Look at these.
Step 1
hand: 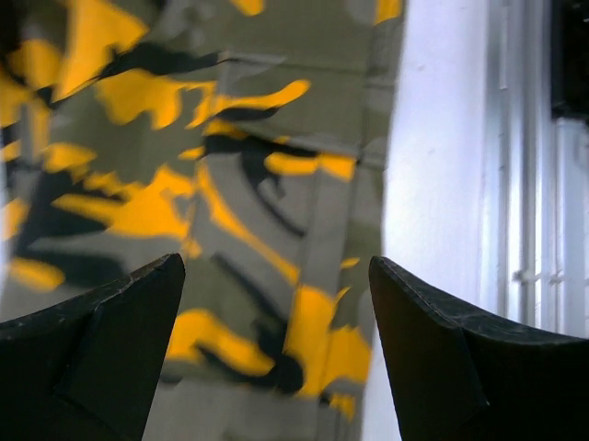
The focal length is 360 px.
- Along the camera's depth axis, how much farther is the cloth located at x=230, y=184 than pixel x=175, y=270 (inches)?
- From the camera, the cloth located at x=230, y=184 is more distant than pixel x=175, y=270 by 3.7 inches.
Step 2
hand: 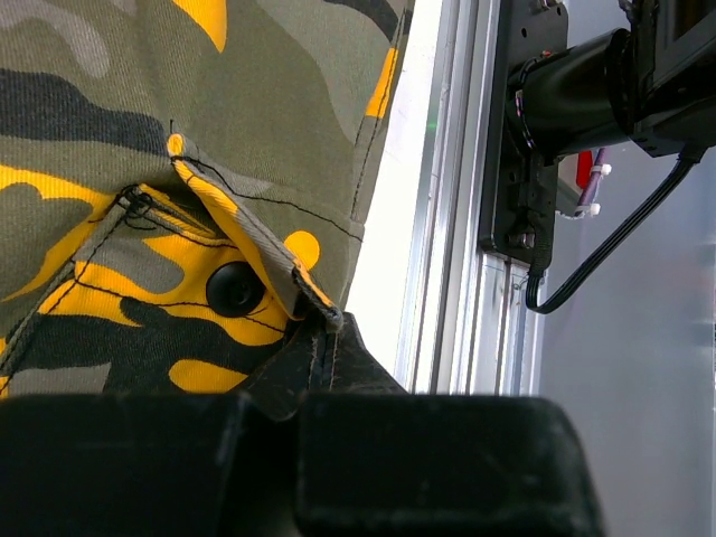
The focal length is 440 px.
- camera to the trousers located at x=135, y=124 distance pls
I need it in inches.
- The image puts the trousers located at x=135, y=124 at a depth of 4.4 inches.
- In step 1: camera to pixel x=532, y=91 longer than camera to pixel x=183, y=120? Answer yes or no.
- Yes.
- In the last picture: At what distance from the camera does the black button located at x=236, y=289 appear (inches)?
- The black button located at x=236, y=289 appears at a camera distance of 5.5 inches.
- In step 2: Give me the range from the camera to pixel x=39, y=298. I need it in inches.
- In camera coordinates, pixel x=39, y=298 has a depth of 4.5 inches.
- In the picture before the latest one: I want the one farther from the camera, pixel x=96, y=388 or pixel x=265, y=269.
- Checking pixel x=96, y=388 against pixel x=265, y=269, the farther from the camera turns out to be pixel x=265, y=269.
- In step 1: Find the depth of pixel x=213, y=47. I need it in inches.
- The depth at pixel x=213, y=47 is 9.4 inches.
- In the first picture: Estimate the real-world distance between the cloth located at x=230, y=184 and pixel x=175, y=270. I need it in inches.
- Going straight from the cloth located at x=230, y=184 to pixel x=175, y=270 covers 4.1 inches.
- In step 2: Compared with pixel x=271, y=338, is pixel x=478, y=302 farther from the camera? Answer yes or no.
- Yes.
